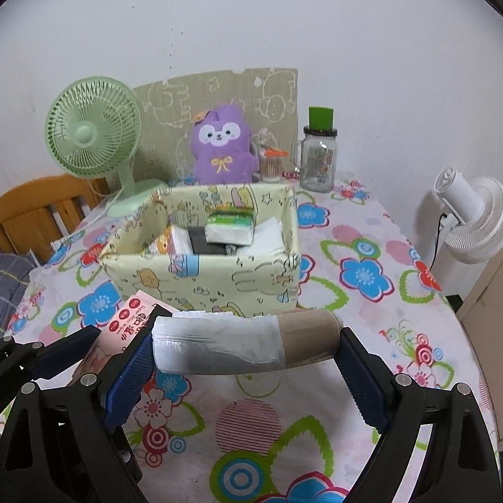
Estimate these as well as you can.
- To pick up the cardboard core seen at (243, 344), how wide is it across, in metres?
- Around 0.026 metres
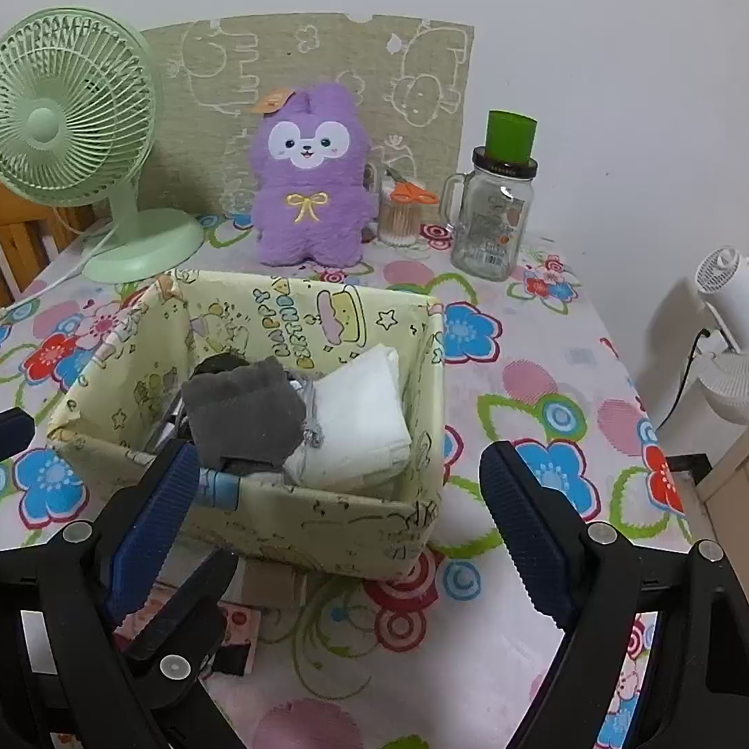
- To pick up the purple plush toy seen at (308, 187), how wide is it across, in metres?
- Around 0.123 metres
